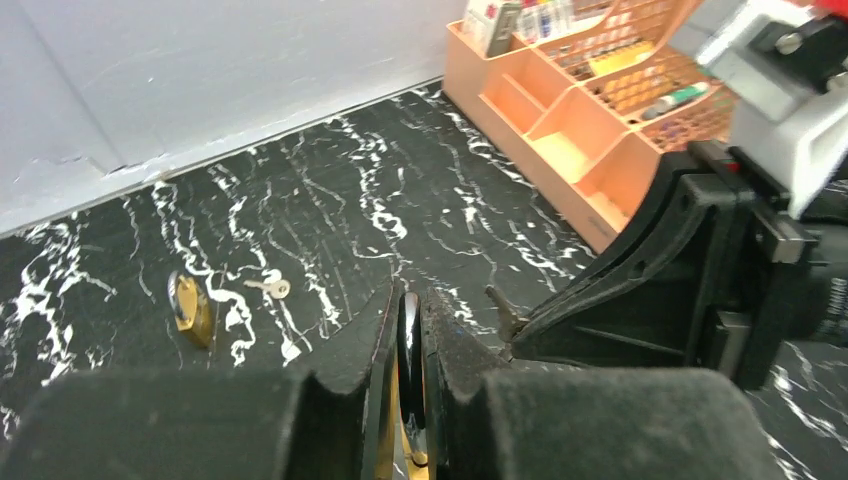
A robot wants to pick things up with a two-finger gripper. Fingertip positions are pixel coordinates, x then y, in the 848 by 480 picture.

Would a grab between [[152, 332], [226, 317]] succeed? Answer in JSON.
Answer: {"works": true}

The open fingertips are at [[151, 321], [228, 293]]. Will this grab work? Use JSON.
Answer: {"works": true}

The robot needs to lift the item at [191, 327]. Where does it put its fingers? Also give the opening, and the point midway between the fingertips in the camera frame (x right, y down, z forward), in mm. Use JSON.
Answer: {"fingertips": [[162, 316], [217, 301]], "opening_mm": 44, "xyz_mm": [-189, 54, 359]}

